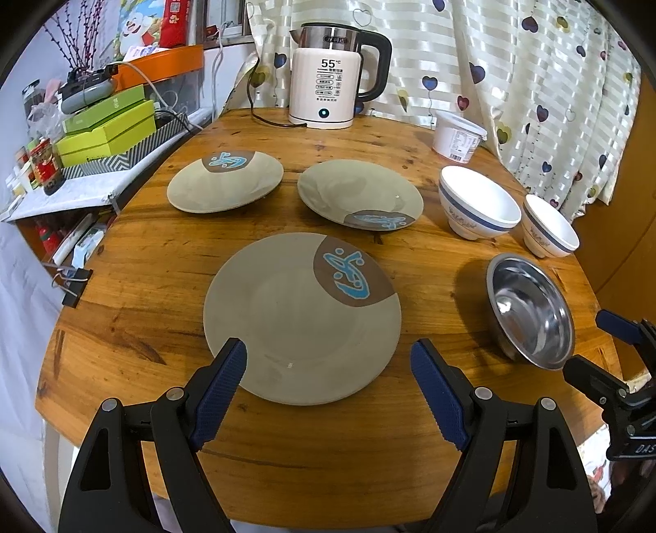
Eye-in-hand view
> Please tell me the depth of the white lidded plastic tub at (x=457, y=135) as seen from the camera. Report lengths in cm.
around 39.1 centimetres
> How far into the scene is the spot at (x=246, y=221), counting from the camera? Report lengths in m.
around 0.257 metres
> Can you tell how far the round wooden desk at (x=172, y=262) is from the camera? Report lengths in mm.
around 214 millimetres
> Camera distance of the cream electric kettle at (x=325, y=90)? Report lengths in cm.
around 39.6 centimetres
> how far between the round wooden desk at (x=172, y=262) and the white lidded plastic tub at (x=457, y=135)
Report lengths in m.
around 0.517 metres
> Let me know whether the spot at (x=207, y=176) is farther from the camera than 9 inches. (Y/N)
Y
